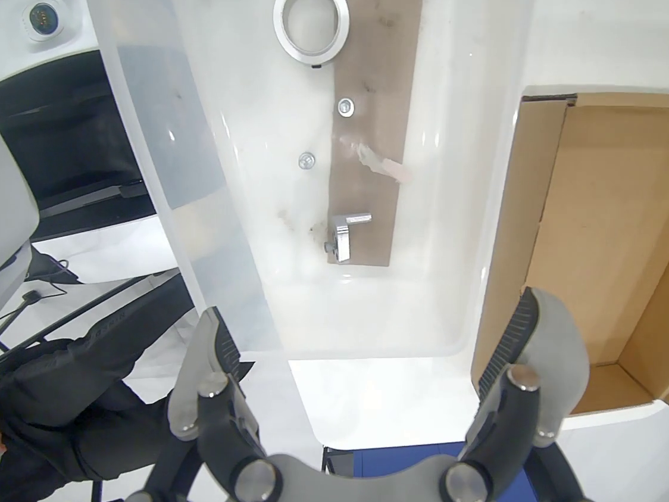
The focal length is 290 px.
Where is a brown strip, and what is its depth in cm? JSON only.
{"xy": [378, 79], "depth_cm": 20.5}
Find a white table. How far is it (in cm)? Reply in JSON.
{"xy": [253, 109], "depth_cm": 21.2}
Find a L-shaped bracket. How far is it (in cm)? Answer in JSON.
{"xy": [345, 234], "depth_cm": 25.0}
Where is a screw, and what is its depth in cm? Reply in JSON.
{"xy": [306, 161], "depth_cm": 23.3}
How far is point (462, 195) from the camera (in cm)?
25.5
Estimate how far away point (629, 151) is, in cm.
23.1
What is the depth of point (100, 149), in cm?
52.9
